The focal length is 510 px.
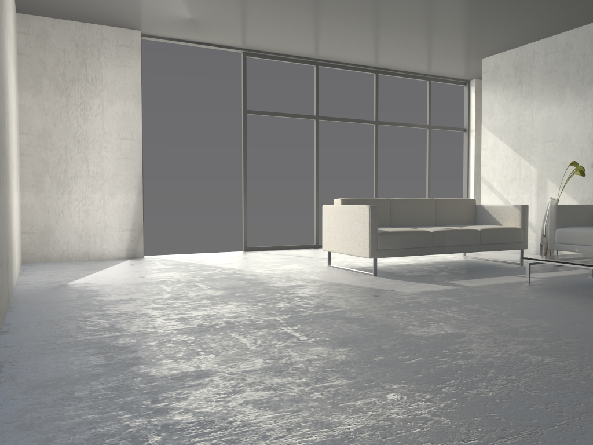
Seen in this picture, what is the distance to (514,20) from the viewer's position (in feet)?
17.5

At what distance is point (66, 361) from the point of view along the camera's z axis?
6.50 ft

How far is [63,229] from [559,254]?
214 inches

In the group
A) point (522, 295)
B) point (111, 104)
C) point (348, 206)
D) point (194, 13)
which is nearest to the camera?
point (522, 295)

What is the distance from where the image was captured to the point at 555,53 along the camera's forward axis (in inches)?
228

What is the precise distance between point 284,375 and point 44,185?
437 centimetres

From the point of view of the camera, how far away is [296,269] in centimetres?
474

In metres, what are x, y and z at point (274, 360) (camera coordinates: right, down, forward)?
(-0.08, 0.54, 2.00)

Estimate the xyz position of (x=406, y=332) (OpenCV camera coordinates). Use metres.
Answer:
(0.52, 0.52, 2.43)

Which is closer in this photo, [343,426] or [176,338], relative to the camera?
[343,426]

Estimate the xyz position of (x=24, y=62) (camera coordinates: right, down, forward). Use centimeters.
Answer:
(-273, -160, 514)

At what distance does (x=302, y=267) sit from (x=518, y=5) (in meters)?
3.25

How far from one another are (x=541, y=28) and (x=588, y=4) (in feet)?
2.23

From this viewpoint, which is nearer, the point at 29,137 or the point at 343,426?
the point at 343,426

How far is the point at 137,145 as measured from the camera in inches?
223

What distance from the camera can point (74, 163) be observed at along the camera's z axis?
5.38 meters

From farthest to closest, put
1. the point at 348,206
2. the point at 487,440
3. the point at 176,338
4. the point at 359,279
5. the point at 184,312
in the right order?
1. the point at 348,206
2. the point at 359,279
3. the point at 184,312
4. the point at 176,338
5. the point at 487,440

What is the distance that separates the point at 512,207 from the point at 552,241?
19.2 inches

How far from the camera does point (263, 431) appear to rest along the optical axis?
137 cm

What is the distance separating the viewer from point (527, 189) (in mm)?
6167

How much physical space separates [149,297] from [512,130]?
4.99m

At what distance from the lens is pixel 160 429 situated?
1.39 meters
